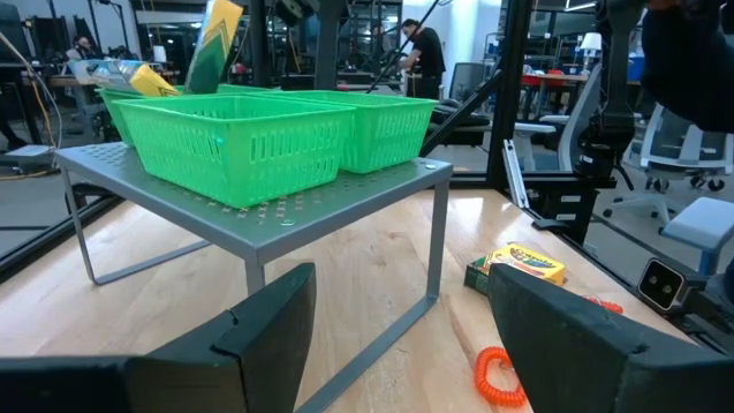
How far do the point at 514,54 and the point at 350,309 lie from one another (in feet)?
1.887

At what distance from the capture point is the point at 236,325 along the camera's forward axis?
0.068 metres

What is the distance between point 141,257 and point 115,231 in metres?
0.117

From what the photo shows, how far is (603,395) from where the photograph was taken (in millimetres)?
62

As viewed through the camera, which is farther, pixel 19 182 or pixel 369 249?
pixel 19 182

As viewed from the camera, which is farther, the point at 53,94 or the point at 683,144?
the point at 53,94

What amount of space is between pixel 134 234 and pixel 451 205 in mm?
528

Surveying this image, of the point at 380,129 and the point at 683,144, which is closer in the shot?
the point at 380,129

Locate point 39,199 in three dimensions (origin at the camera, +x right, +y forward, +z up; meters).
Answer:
(-2.657, 3.023, 0.060)

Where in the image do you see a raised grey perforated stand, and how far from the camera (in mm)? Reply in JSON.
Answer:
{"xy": [264, 207], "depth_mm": 243}

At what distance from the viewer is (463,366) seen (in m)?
0.321

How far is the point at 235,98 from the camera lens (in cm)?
34.5

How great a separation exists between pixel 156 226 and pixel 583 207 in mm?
848

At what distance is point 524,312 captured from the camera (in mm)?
86

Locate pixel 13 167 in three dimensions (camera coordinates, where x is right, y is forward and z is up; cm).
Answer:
(-336.0, 354.7, 36.6)

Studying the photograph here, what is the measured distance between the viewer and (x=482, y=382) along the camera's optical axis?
0.295 metres

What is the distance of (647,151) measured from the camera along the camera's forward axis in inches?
79.07

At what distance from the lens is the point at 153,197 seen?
0.252 meters
